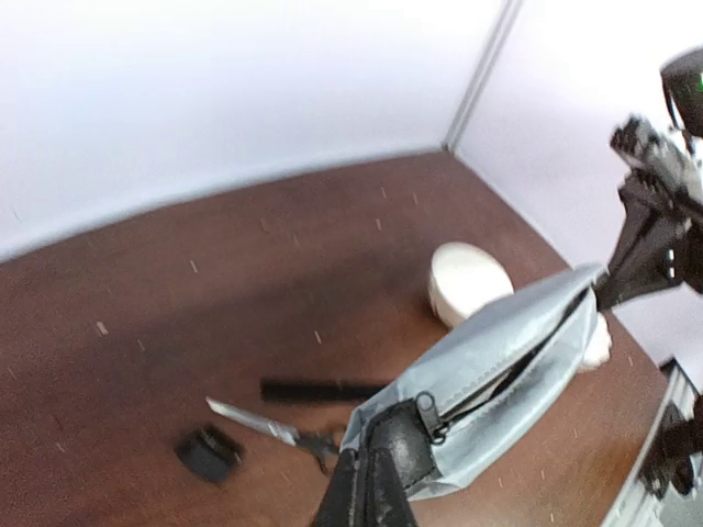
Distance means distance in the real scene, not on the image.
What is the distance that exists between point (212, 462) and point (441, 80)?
75.4 cm

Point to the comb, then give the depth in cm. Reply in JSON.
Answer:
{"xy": [324, 389], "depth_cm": 37.3}

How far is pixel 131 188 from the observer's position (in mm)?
460

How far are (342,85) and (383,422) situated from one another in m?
0.580

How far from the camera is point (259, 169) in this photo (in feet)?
1.905

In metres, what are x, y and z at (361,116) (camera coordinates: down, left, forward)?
(-0.291, -0.001, 0.640)

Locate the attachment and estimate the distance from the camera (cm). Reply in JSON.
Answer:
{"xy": [209, 452], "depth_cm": 29.3}

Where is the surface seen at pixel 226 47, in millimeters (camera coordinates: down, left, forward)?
(-299, 177, 404)

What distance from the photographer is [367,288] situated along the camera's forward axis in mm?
477

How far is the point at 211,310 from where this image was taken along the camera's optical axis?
15.66 inches

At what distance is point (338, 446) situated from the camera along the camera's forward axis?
337mm

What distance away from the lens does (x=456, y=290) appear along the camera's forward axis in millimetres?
427

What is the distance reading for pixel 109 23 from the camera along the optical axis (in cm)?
28.7

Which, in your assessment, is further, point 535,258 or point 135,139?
point 535,258

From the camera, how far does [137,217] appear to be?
0.450m

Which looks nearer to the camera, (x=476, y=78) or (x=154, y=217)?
(x=154, y=217)

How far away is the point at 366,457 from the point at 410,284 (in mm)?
420

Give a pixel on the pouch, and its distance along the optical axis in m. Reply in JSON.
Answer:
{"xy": [494, 373], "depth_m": 0.132}

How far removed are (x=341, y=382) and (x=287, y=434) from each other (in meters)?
0.082

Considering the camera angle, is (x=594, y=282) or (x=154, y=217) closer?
(x=594, y=282)
